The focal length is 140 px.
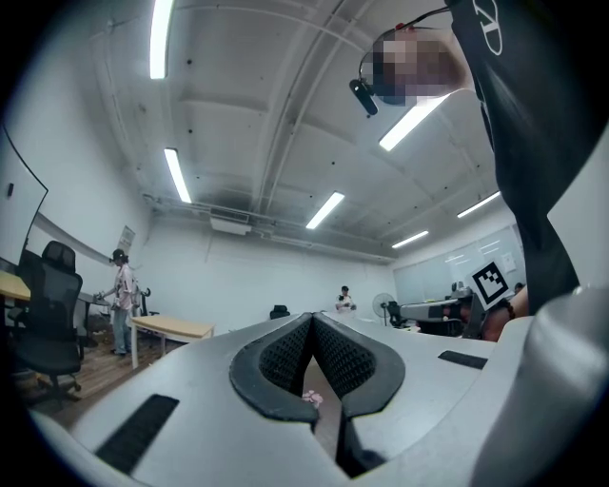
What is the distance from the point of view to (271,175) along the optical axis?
2.800 metres

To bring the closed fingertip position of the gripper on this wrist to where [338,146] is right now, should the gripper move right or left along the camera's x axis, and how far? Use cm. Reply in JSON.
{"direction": "right", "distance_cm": 51.1}

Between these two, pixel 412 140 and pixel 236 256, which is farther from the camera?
pixel 236 256

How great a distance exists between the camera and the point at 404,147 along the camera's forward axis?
7.019ft

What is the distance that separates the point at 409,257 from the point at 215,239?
6.583 meters

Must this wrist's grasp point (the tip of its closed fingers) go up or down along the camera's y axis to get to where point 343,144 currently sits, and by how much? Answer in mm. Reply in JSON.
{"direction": "up", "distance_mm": 1806}

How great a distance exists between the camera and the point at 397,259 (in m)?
5.317

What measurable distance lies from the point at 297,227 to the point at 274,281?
1679 mm

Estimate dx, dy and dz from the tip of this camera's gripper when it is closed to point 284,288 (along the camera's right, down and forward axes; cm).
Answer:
(-65.8, 118.1, 361.0)

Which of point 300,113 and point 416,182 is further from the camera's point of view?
point 416,182

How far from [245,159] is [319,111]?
4.992 feet

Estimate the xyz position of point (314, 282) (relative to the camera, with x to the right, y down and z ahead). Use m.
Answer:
(0.151, 1.183, 4.117)

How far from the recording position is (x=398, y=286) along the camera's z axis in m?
5.056

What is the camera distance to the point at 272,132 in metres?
1.829

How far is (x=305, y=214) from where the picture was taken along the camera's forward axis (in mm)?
4203

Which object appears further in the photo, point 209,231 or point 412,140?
point 209,231

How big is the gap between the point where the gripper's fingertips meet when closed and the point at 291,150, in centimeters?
283.7

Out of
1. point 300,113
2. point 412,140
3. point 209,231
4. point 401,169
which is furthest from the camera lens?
point 209,231

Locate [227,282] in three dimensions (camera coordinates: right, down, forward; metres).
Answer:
(-2.000, 0.972, 3.204)

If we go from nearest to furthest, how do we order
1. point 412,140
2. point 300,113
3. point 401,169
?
point 300,113
point 412,140
point 401,169

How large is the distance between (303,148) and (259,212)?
6.360 ft

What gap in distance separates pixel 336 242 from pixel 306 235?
1.068 m

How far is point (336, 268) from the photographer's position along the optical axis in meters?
4.615

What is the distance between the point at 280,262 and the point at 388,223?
3832 mm

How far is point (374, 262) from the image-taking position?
17.950ft

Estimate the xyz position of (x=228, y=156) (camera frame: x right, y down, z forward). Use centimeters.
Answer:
(-148.0, -159.0, 221.9)

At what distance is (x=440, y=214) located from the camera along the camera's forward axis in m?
3.912
